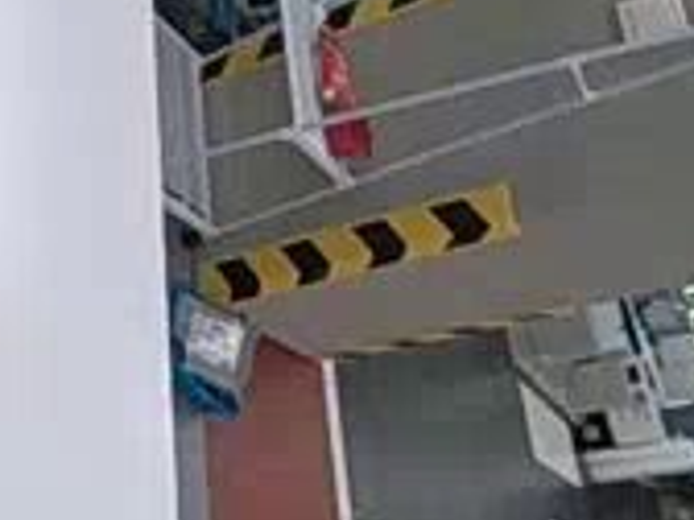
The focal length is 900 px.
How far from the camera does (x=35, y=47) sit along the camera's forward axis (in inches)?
17.34

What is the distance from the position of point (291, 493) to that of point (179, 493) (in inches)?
24.41

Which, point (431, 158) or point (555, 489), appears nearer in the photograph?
point (431, 158)

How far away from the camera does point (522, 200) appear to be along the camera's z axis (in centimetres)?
207.3

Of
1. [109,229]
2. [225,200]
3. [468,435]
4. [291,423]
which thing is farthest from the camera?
[468,435]

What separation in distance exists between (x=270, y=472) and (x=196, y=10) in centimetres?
137.3

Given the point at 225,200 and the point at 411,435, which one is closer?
the point at 225,200

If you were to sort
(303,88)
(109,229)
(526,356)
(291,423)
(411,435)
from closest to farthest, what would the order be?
1. (109,229)
2. (303,88)
3. (291,423)
4. (411,435)
5. (526,356)

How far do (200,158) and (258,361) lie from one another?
61.9cm

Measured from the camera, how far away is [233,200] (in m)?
2.306

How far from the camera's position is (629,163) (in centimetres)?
199.8

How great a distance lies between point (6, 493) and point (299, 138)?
1.607m

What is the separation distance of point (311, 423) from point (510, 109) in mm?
1194

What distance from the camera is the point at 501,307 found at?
263.1 centimetres

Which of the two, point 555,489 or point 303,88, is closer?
point 303,88

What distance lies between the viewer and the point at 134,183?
502 mm

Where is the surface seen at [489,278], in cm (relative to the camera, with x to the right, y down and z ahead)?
(34.3, 4.6, 239.6)

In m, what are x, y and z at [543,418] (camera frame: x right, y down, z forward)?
(1.375, 1.161, 7.003)

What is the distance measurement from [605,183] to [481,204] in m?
0.254

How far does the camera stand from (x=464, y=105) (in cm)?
218.1

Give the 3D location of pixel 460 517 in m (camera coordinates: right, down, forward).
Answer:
(0.478, 1.151, 4.197)

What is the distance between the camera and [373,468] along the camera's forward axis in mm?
3295

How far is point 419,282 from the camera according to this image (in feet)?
7.697
